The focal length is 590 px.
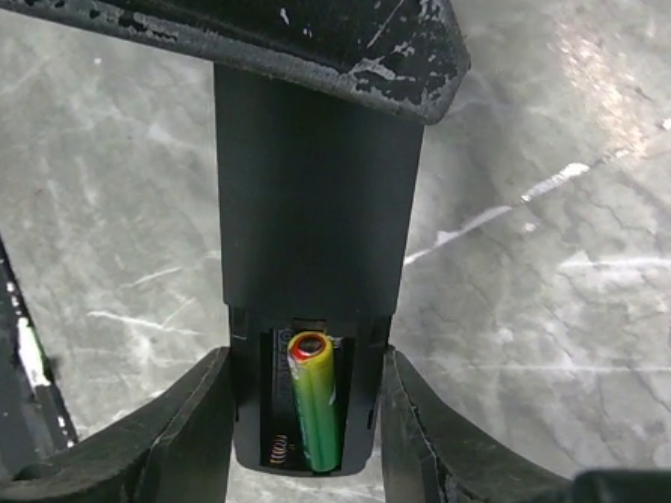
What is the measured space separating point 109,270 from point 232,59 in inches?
6.42

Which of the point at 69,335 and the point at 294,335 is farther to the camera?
the point at 69,335

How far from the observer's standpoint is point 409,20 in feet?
0.299

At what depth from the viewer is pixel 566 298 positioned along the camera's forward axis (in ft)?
0.541

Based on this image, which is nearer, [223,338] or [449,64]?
[449,64]

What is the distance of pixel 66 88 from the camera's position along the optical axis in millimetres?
237

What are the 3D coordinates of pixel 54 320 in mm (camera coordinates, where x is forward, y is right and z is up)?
(240, -116, -28)

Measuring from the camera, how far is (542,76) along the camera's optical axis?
16.8cm

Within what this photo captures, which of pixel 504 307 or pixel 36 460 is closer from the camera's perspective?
pixel 504 307

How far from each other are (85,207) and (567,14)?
0.598 feet

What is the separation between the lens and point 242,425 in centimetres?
14.4

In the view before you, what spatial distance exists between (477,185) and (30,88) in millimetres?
187

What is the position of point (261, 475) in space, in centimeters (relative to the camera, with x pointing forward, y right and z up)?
(20.3, -2.6, -7.8)

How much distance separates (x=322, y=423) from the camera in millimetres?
140

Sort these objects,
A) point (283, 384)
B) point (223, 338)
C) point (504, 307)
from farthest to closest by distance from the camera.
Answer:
1. point (223, 338)
2. point (504, 307)
3. point (283, 384)

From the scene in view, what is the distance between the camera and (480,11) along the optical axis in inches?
6.89

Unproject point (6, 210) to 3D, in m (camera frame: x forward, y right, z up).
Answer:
(0.251, -0.140, 0.018)

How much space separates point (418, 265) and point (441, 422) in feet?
0.299

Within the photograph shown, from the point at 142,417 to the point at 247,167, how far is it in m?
0.050

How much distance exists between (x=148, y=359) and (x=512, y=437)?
134 mm

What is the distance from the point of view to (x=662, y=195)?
6.15 inches

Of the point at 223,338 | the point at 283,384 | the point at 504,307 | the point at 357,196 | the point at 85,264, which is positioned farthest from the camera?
the point at 85,264

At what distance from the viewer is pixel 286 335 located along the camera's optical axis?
0.135 m
